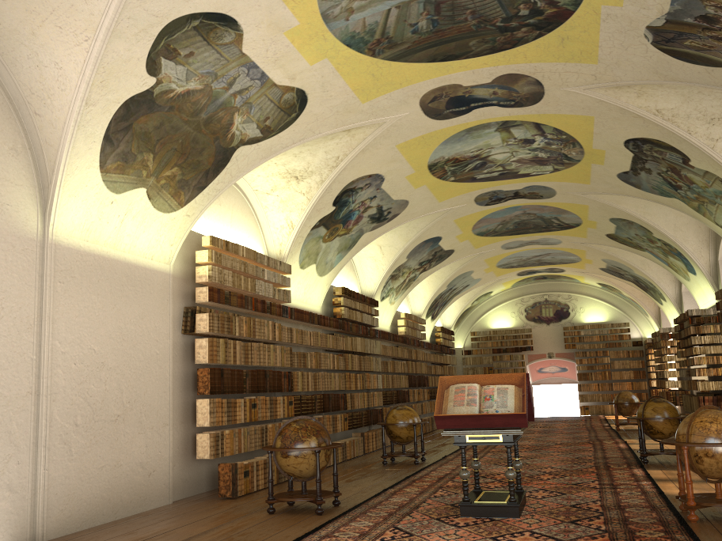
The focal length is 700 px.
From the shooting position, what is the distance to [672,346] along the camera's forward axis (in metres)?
31.0

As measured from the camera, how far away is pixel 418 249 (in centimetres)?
2452

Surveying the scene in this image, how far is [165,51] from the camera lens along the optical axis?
377 inches

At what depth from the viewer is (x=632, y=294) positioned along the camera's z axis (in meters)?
36.3

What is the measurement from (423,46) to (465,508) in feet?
24.2

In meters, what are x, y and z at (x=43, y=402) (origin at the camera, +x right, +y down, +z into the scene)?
(-4.28, 1.78, 9.33)

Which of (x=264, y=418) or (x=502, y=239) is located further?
(x=502, y=239)

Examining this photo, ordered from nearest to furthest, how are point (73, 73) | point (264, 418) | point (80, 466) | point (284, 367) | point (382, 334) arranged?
point (73, 73)
point (80, 466)
point (264, 418)
point (284, 367)
point (382, 334)

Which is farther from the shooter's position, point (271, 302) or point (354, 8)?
point (271, 302)

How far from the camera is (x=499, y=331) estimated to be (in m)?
39.6

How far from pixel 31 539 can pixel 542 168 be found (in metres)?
14.7

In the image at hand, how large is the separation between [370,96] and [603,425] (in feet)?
65.3

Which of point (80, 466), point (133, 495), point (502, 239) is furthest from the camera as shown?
point (502, 239)

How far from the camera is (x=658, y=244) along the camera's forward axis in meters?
23.2

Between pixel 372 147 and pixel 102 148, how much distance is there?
6.76 m

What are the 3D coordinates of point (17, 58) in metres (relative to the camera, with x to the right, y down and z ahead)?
(-4.46, -2.75, 9.01)

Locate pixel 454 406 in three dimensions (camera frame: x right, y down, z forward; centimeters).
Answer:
(130, 191, 983)

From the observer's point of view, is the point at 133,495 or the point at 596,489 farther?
the point at 596,489

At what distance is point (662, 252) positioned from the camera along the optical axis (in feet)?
78.0

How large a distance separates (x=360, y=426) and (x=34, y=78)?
47.5 feet

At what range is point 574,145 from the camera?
655 inches

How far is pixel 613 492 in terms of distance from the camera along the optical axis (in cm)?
1139

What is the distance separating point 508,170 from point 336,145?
6.03m
